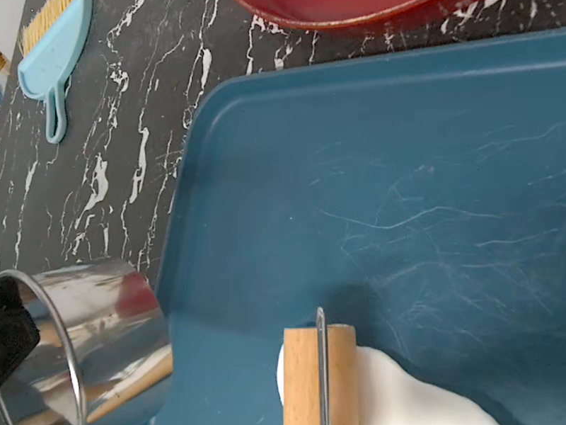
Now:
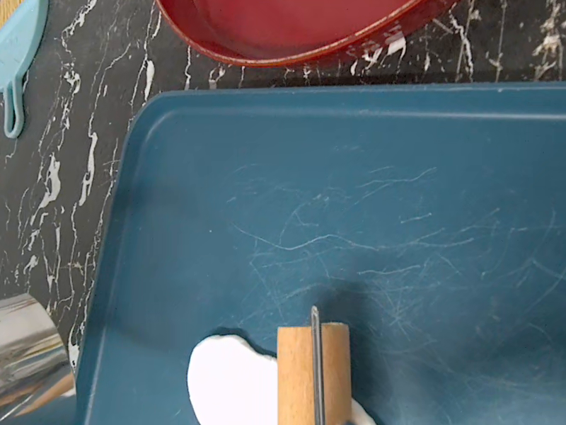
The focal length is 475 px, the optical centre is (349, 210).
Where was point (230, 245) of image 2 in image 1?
[312, 227]
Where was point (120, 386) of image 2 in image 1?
[187, 391]
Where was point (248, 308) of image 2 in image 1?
[342, 297]
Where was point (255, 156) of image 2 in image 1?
[337, 131]
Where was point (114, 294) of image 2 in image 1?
[175, 293]
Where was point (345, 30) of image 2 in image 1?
out of view
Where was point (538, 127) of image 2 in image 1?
out of view
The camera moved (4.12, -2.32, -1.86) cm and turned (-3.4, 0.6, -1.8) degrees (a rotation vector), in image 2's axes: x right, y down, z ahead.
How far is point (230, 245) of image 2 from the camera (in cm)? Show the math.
Match in image 1: (312, 227)
Lens distortion: small
With the camera's turn undone = (312, 227) rotated by (3.4, -0.6, 1.8) degrees = (307, 198)
Disparity in x = 307 - 230 = 77 px
Pixels from centre = 307 - 349 = -42 px
Depth = (focal length × move right - pixels from centre × move ahead) / disparity = (475 × 4.12 - (-42) × (-1.86)) / 77 = (1957 - 78.12) / 77 = 1878.88 / 77 = 24.4 cm
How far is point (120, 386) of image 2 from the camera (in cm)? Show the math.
Match in image 1: (187, 391)
Lens distortion: small, but non-square pixels can throw off triangulation
Depth by eye ≈ 27.6 cm
